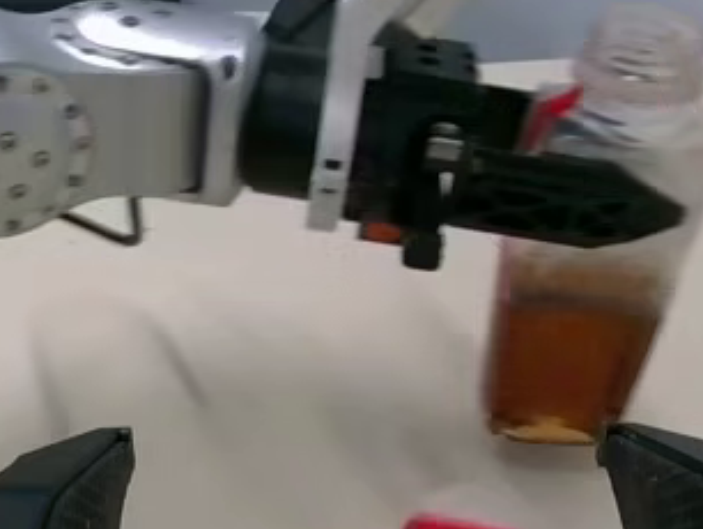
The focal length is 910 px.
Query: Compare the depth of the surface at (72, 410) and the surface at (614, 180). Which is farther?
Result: The surface at (72, 410).
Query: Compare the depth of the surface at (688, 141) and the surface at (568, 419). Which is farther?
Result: The surface at (568, 419).
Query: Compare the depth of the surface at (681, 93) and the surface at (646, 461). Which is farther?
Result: The surface at (681, 93).
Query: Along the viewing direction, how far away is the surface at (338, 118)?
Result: 28.4 cm.
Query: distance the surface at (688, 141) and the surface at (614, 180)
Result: 2.6 cm.
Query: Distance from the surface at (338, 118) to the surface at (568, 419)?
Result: 16.1 cm.
